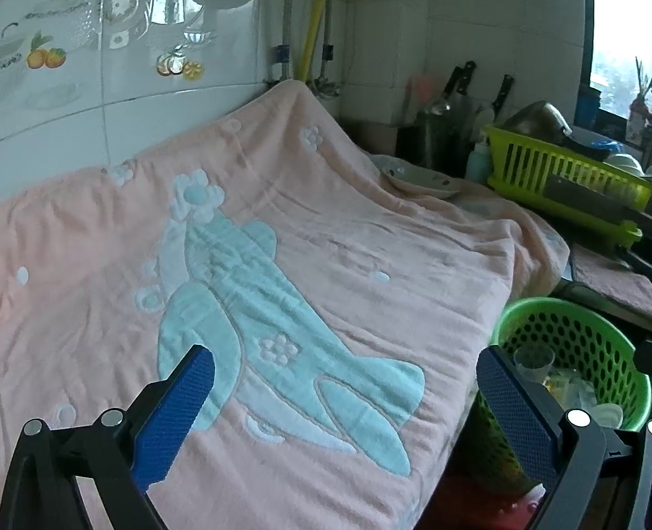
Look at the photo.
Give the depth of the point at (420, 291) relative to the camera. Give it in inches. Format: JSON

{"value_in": 15.1}

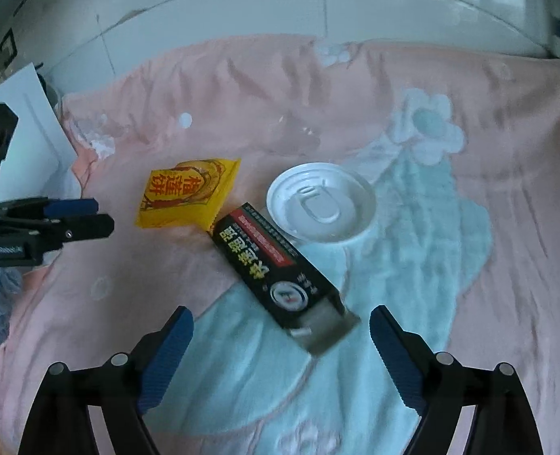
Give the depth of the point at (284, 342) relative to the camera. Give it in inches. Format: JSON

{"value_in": 6.0}

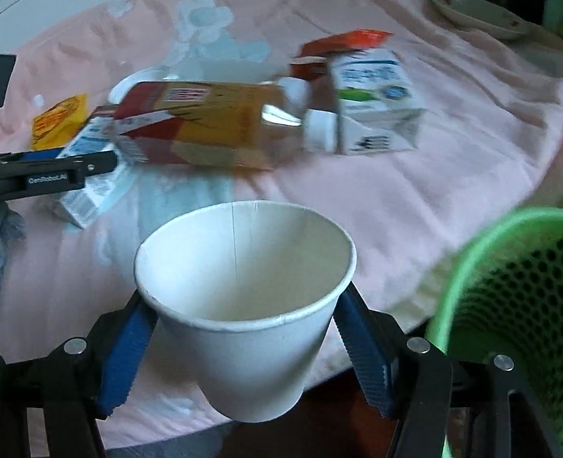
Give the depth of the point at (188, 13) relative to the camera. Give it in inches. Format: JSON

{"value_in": 16.5}

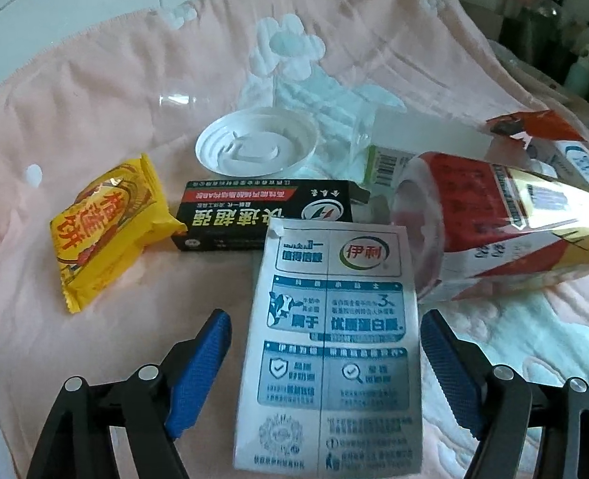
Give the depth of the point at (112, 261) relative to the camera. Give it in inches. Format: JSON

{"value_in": 5.7}

